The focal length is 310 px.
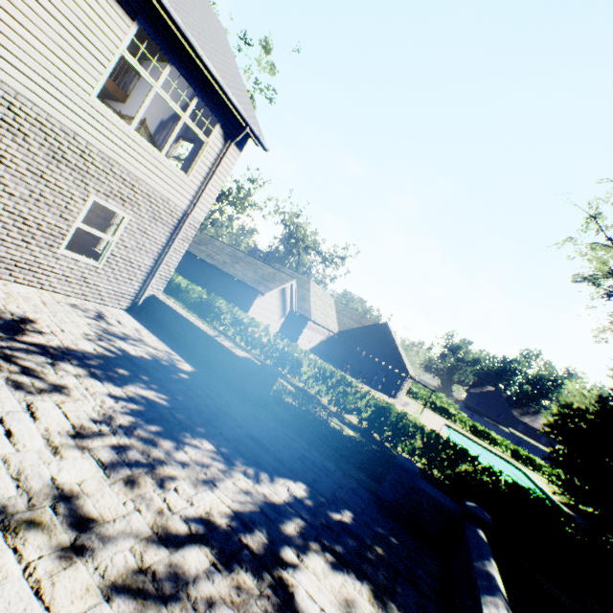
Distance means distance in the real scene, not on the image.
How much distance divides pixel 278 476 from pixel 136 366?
138 inches

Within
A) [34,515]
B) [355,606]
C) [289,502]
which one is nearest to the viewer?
[34,515]

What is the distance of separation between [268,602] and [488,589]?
2538mm

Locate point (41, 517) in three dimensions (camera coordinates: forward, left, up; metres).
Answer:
(2.53, 2.19, -1.75)

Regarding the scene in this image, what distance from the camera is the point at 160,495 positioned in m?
3.39

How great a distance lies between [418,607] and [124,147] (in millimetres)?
10212

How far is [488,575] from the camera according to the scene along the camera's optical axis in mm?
3754

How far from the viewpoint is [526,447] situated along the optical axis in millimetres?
69625

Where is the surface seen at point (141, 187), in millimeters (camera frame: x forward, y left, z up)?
(8086, 4359, 3146)

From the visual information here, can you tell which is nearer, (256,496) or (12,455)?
(12,455)

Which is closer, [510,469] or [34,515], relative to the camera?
[34,515]

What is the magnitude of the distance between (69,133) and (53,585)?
25.5 feet

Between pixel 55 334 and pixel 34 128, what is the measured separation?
4.10m

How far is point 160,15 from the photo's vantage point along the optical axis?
6.80 metres

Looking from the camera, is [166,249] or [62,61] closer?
[62,61]

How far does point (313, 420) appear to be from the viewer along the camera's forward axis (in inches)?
401

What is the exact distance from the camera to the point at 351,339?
39812 mm

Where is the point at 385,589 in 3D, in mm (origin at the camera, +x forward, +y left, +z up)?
(3863, -996, -3567)

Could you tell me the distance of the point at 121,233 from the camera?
8164 mm

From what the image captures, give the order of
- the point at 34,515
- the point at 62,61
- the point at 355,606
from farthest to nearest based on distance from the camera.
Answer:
the point at 62,61, the point at 355,606, the point at 34,515

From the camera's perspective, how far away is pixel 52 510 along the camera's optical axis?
2.63 metres

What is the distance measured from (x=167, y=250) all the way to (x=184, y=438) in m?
6.59

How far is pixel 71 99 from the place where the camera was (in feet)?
20.6
